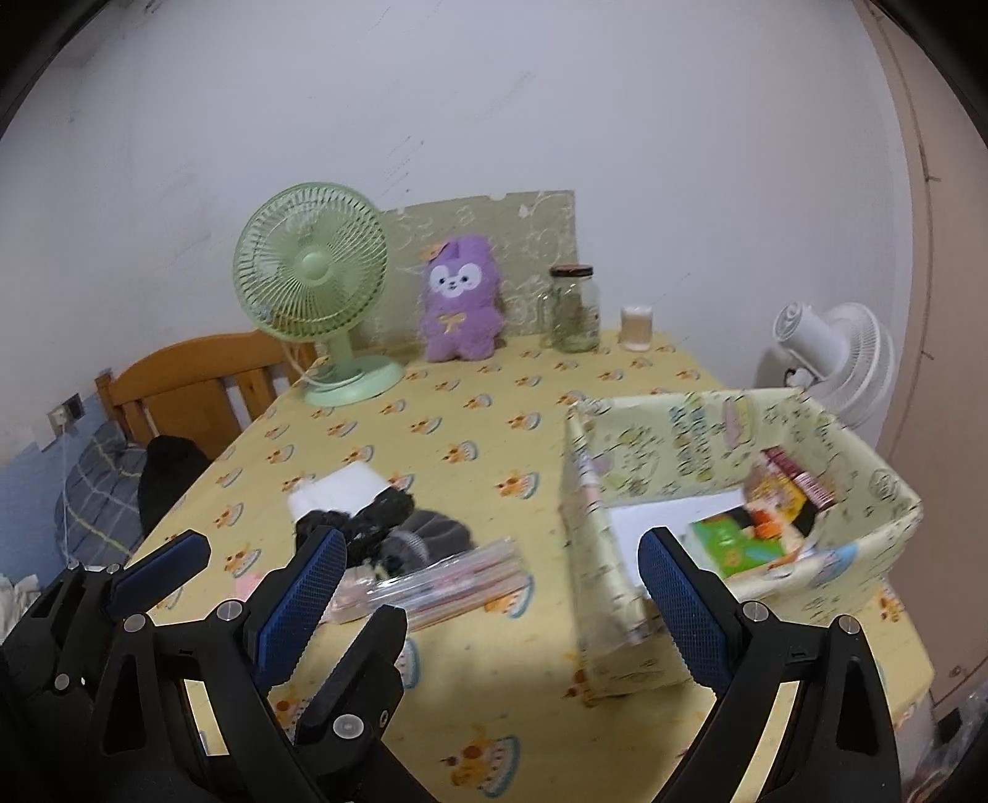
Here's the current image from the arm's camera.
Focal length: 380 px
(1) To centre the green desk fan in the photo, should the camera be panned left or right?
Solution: left
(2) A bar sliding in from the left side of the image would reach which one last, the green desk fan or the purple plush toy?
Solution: the purple plush toy
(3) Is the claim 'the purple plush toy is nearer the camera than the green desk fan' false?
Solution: yes
